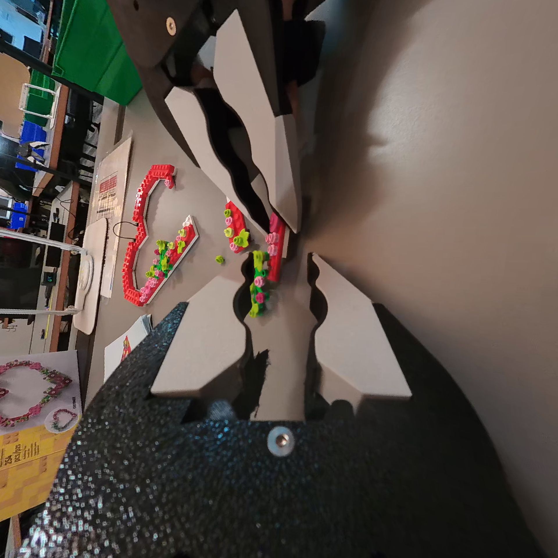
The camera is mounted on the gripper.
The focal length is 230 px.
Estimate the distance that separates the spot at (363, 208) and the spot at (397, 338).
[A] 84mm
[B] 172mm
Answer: A
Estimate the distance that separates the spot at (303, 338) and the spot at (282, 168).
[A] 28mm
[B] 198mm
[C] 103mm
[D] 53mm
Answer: C
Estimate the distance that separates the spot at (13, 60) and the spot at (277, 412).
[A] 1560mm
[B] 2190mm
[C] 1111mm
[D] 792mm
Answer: B
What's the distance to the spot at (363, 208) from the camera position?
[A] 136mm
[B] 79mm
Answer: A
